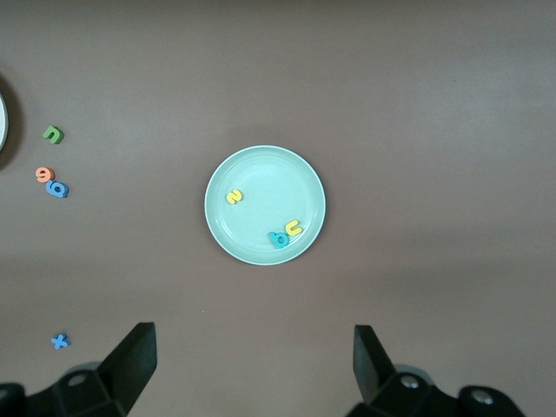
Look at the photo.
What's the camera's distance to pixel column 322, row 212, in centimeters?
Pixel column 322, row 212 sits about 55.8 cm away.
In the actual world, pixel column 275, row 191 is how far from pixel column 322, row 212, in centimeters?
8.6 cm
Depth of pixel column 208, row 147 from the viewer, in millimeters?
I'd estimate 569 mm.
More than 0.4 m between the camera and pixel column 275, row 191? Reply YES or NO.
YES
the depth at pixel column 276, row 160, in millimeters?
Maybe 557 mm.
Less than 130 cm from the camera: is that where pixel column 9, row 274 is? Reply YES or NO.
YES
